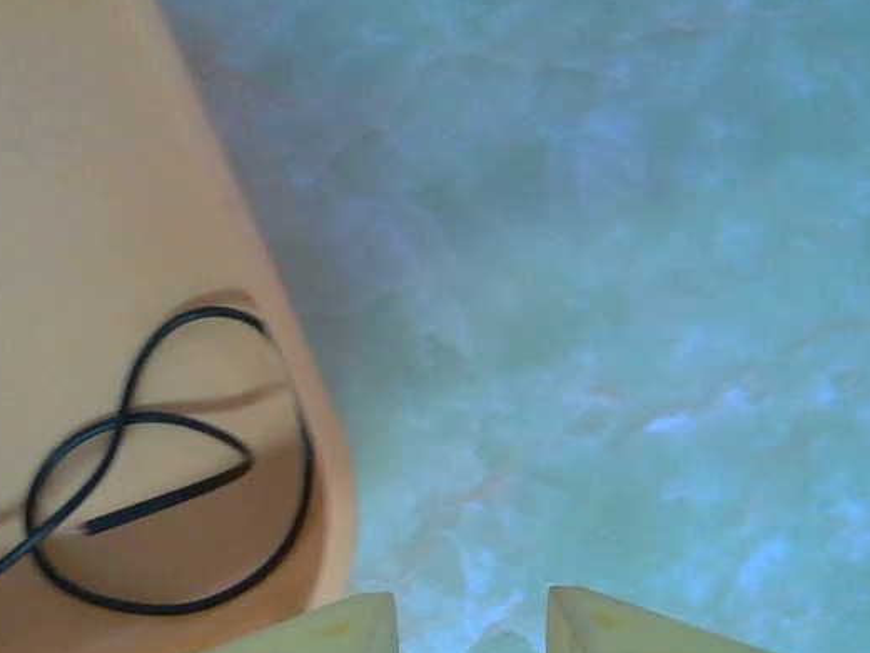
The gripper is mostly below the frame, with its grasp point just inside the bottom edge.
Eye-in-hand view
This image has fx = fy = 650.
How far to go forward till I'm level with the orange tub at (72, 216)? About 11.9 centimetres
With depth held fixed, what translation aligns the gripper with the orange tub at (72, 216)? Left: 11.4 centimetres and up: 3.3 centimetres
